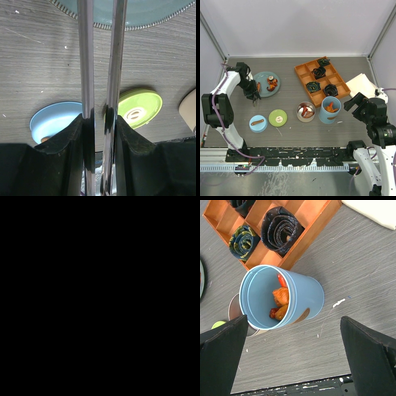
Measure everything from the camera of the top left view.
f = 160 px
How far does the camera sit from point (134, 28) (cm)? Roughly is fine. Maybe 16 cm.
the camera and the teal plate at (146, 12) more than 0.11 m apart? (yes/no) yes
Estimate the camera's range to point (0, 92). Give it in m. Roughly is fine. I'd estimate 0.20 m.
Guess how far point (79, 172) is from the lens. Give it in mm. It's about 95 mm away.
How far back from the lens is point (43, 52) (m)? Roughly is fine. I'd say 0.18 m.
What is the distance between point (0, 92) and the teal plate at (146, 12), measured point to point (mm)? Around 190 mm, point to point.
